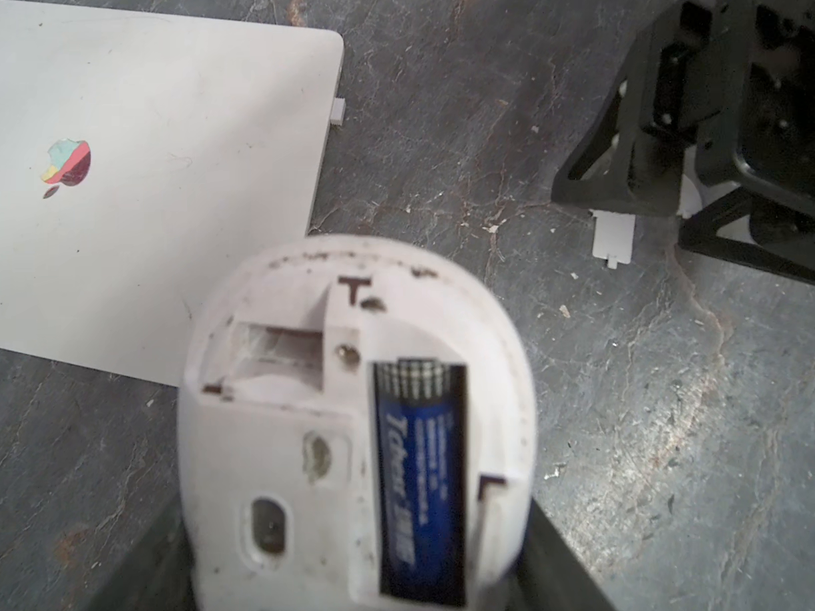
the blue battery, width
[inches] Format: JSON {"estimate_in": 0.5}
How long is the blue battery in actual size in inches? Format: JSON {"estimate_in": 1.5}
